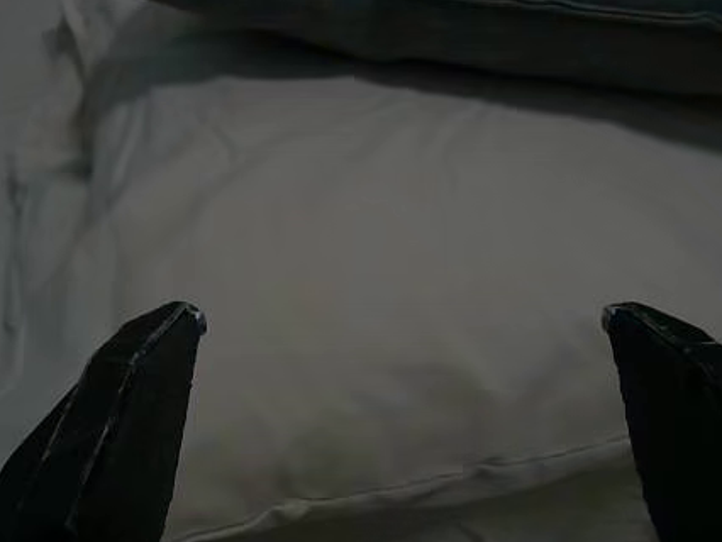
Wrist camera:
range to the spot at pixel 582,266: 10.1 inches
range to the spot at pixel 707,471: 3.2 inches
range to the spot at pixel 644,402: 3.9 inches
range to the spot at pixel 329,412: 9.3 inches
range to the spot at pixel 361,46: 11.1 inches
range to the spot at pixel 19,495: 2.8 inches
